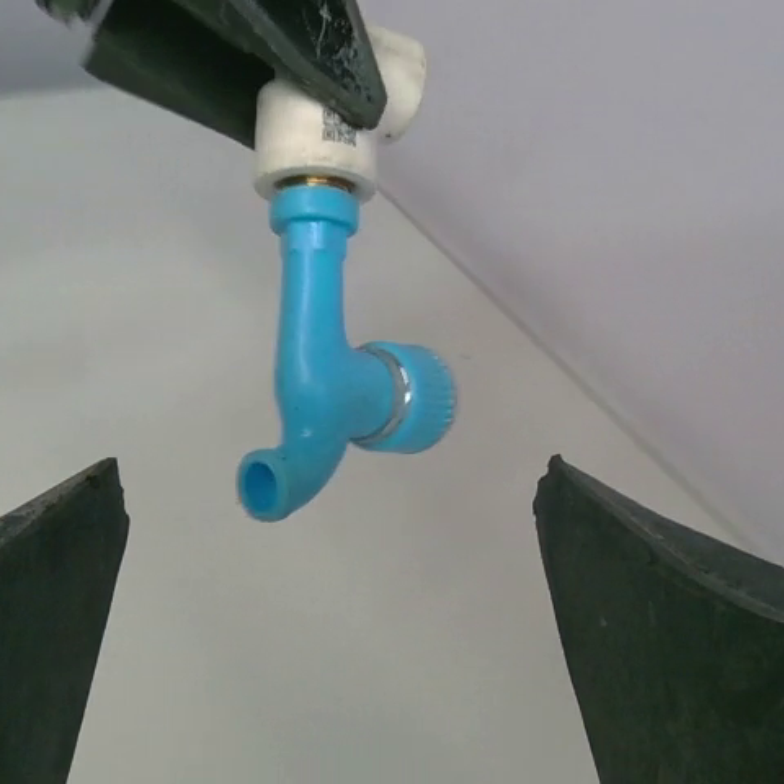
Prompt: If the image is covered over from the top downward, is the white fitting at (311, 146) hidden before the blue faucet at (365, 396)?
Response: Yes

Prompt: In top-left-origin pixel coordinates, is the y of the white fitting at (311, 146) minus the y of the blue faucet at (365, 396) positive or negative?
Response: Negative

